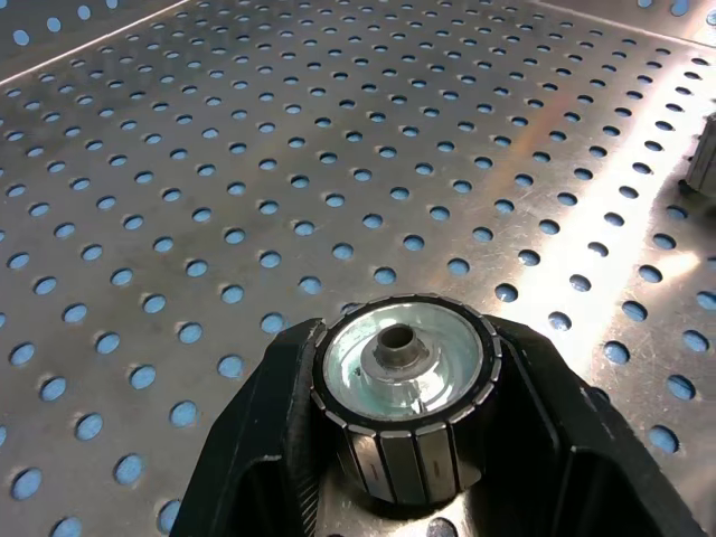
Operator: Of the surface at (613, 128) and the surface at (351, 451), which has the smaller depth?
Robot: The surface at (351, 451) is nearer.
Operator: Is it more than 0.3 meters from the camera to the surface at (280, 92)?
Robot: No.
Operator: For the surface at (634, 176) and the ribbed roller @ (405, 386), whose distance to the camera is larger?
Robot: The surface at (634, 176) is farther.
